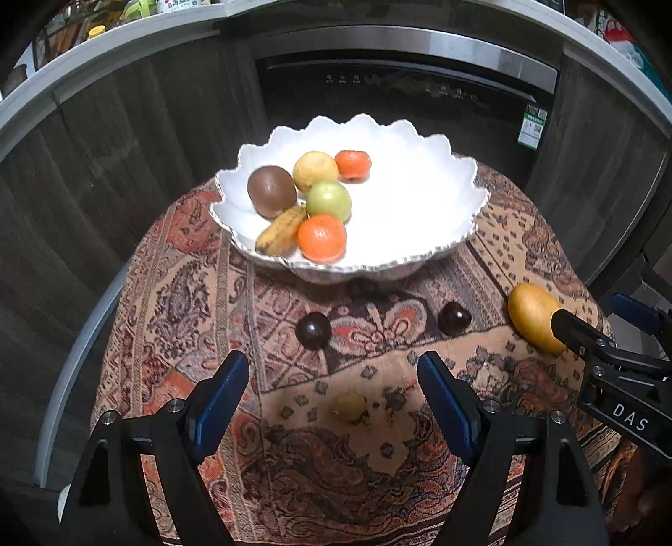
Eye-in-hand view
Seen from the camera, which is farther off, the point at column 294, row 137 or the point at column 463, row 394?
the point at column 294, row 137
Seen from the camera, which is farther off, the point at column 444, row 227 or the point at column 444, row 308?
the point at column 444, row 227
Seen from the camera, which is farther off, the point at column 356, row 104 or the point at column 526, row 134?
the point at column 356, row 104
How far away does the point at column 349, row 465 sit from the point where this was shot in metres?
0.148 m
